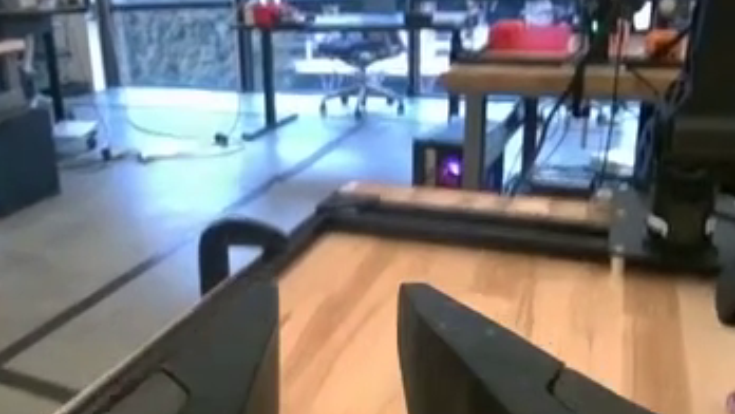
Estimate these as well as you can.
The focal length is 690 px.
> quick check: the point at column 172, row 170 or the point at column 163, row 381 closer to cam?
point at column 163, row 381
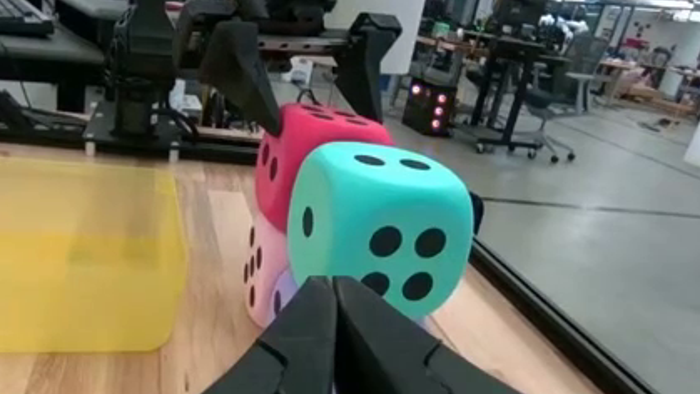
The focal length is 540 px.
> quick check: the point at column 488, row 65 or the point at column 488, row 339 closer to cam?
point at column 488, row 339
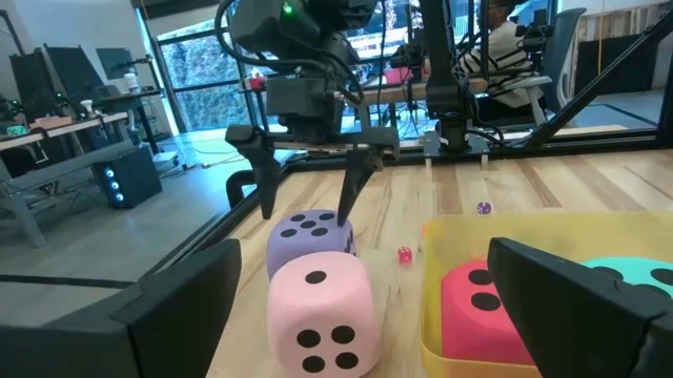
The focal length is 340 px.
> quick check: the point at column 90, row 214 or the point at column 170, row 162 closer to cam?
point at column 90, row 214
